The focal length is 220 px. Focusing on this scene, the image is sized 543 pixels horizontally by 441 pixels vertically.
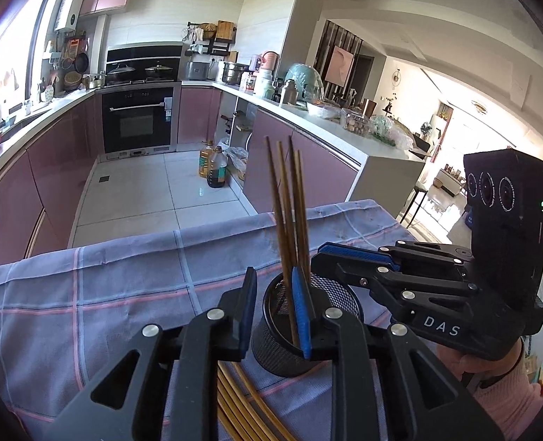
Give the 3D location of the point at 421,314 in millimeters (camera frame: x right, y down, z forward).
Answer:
(72, 45, 78)

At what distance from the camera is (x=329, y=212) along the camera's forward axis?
0.449 m

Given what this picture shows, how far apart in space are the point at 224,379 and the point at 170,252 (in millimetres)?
187

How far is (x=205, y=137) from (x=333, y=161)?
188.7 cm

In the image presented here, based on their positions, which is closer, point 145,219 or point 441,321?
point 441,321

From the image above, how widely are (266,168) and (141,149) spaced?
1.567m

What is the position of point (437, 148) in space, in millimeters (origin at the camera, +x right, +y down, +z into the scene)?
(4400, -1900, 4224)

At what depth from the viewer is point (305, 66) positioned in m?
1.328

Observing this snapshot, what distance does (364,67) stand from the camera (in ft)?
10.388

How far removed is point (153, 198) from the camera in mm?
1504

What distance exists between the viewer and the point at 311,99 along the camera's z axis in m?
1.419

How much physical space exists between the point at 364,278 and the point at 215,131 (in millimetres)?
2187

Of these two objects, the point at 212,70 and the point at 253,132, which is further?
the point at 212,70

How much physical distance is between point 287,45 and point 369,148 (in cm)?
127.2

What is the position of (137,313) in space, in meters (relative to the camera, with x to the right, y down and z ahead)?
(-0.161, 0.112, 0.206)

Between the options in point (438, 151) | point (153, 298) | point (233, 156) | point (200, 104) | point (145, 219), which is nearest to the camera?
point (153, 298)

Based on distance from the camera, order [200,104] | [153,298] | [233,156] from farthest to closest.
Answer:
[200,104] → [233,156] → [153,298]

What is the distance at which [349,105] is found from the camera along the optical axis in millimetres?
2435

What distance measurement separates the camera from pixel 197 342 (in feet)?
0.212

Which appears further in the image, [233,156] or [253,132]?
[233,156]

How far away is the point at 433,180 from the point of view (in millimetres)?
3710

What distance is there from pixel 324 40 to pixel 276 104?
273.3 cm

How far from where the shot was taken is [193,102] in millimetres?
1873
